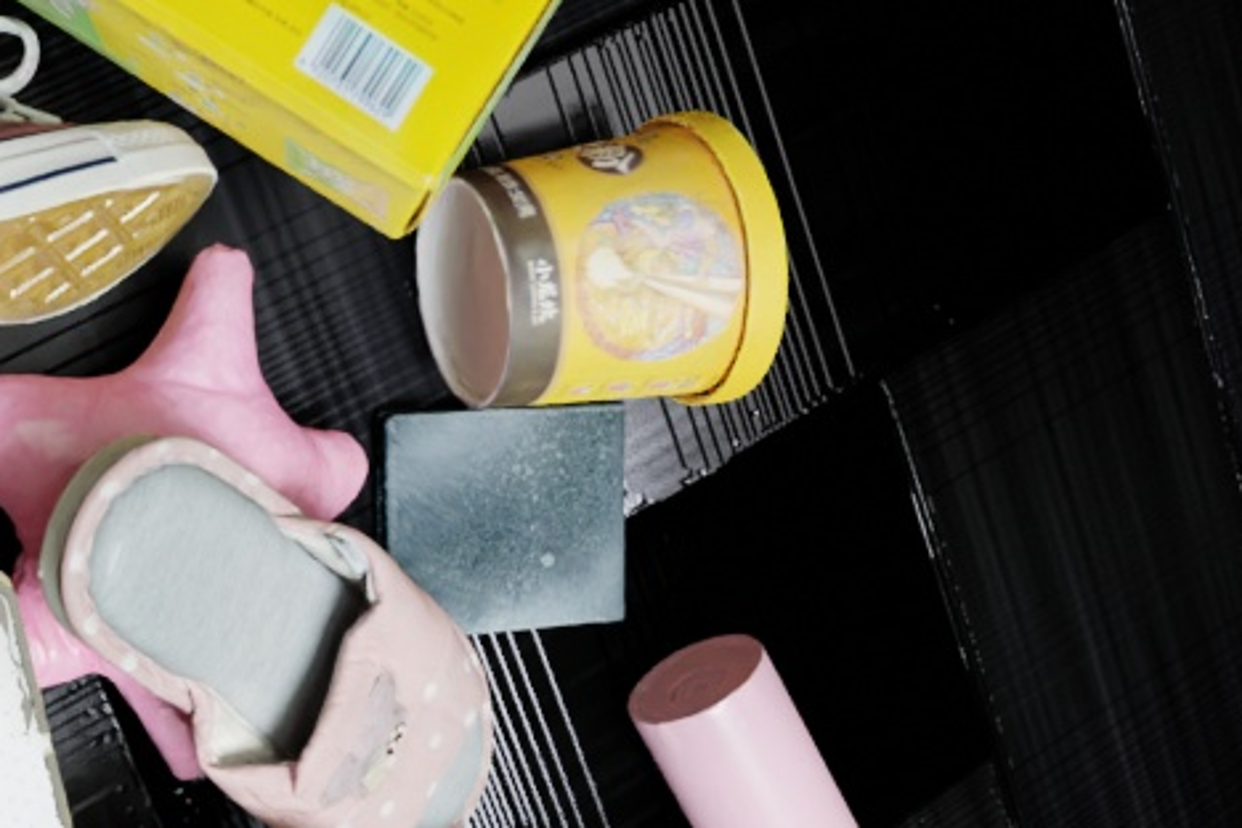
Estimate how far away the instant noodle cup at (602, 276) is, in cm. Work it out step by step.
Edges: (415, 258), (789, 258)
True size ~ 15.0 cm
Apparent size = 789 - 415 = 374 px
Focal length ~ 2440 px
Depth = focal length * true size / apparent size = 2440 * 15.0 / 374 = 97.9 cm
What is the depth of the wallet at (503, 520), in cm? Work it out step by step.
Edges: (383, 520), (626, 520)
True size ~ 10.3 cm
Apparent size = 626 - 383 = 243 px
Depth = focal length * true size / apparent size = 2440 * 10.3 / 243 = 103.4 cm
